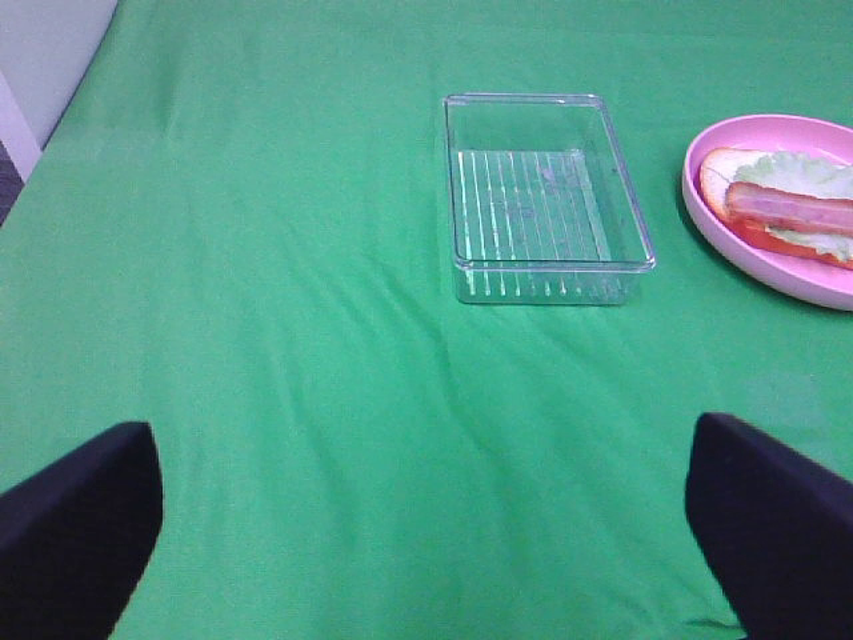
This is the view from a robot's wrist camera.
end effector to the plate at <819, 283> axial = 31.9 centimeters
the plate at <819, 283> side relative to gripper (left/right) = right
